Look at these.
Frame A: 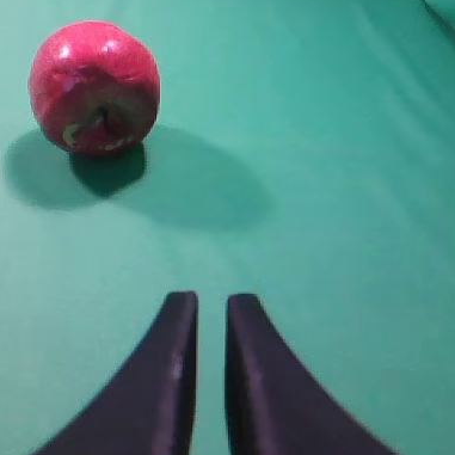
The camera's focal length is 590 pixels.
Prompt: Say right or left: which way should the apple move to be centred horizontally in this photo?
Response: right

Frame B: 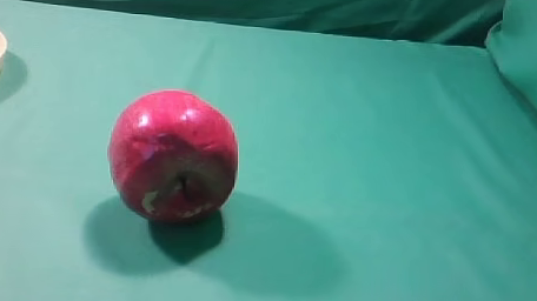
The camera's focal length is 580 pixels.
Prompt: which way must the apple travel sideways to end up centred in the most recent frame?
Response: right

